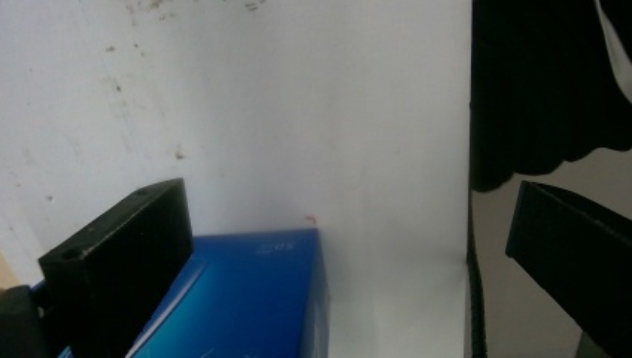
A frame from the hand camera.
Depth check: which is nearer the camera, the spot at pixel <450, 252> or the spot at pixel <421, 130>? the spot at pixel <421, 130>
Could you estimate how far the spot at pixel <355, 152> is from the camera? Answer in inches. about 11.3 in
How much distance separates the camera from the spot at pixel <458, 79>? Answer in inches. about 10.1 in
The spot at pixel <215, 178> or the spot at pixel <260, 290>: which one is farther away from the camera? the spot at pixel <215, 178>
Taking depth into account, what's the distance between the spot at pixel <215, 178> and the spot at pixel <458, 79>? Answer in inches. about 9.0 in
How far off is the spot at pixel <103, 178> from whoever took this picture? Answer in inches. about 12.4 in
